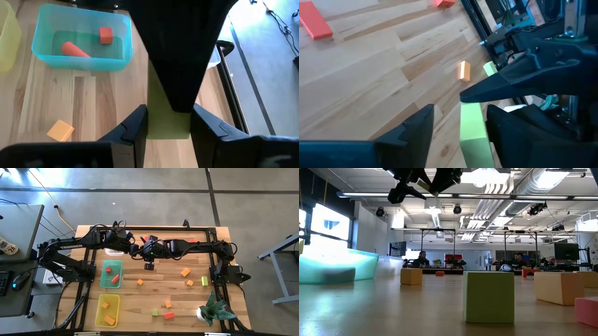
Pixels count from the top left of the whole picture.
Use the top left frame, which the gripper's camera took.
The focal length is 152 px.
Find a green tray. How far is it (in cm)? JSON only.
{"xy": [80, 44], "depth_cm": 37.4}
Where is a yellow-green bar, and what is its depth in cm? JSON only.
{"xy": [168, 118], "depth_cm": 9.7}
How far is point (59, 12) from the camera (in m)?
0.331
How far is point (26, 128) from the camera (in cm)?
27.8
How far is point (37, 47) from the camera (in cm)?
28.7
